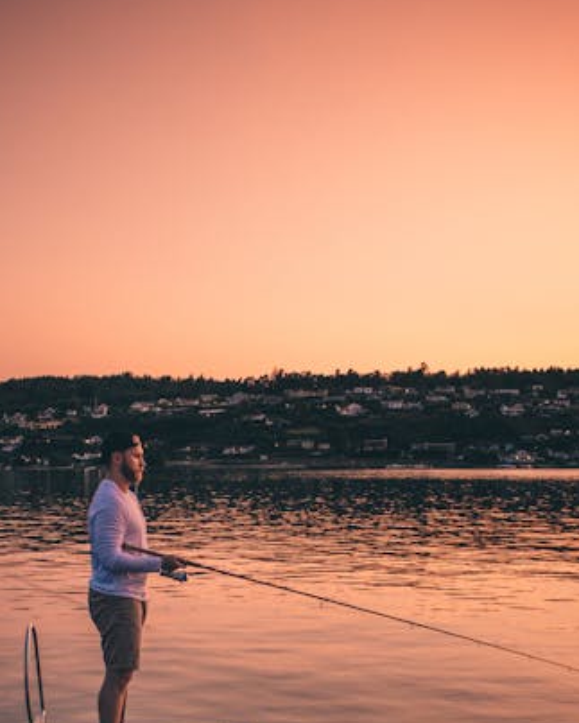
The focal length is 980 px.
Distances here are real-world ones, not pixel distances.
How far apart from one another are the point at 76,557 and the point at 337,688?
22571mm

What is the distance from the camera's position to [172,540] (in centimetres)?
4170

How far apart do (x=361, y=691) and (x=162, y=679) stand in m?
3.46

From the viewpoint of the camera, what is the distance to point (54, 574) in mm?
30457

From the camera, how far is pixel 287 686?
15.8m

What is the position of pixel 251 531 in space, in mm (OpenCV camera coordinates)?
(-1829, 8330, 47489)

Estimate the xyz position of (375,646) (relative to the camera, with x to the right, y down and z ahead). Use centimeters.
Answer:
(171, 567, 1931)

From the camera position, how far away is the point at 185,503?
7191cm

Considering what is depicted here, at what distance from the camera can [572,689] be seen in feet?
51.7

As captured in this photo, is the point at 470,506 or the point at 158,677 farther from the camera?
the point at 470,506

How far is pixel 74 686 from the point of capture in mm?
15585

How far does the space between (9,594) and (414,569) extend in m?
13.5

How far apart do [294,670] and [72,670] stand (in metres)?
3.94

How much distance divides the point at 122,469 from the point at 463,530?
4366cm

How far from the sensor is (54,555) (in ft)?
120

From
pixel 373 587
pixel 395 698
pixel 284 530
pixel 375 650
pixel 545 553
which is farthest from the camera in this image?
pixel 284 530

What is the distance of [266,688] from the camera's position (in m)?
15.6

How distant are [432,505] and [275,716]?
2368 inches

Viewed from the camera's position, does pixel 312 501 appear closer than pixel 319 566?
No

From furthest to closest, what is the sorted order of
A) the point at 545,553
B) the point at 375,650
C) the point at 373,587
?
the point at 545,553 > the point at 373,587 > the point at 375,650

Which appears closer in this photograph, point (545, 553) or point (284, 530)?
point (545, 553)

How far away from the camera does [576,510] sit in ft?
227

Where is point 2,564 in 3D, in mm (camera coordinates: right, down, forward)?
(-9995, 7071, 33427)
